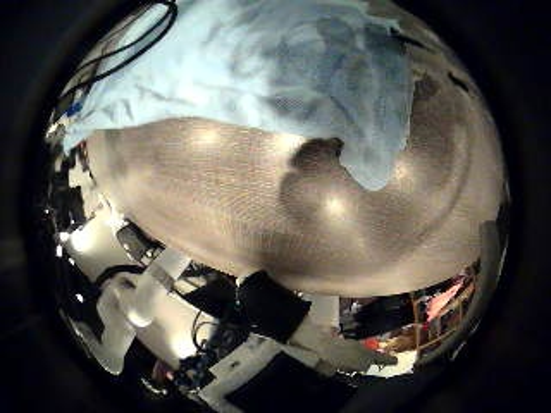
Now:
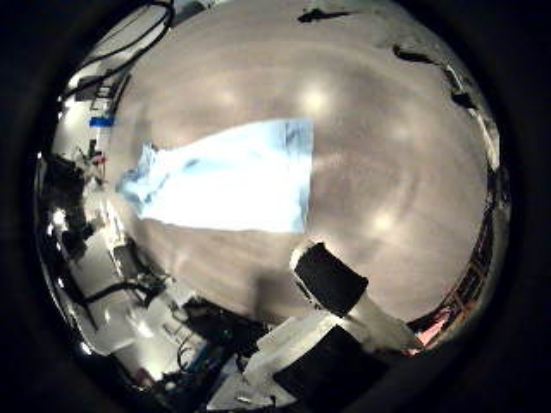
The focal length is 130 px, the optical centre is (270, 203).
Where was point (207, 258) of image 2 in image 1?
[169, 179]
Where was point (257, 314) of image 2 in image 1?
[277, 278]
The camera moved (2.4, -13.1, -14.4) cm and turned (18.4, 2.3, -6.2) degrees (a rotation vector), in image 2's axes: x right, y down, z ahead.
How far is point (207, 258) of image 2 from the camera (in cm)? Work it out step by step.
In image 1: (169, 179)
Lens distortion: too large to triangulate
Depth by eye ≈ 27.3 cm
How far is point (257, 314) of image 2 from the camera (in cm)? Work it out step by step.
In image 1: (277, 278)
Lens distortion: too large to triangulate
Depth by eye ≈ 27.7 cm
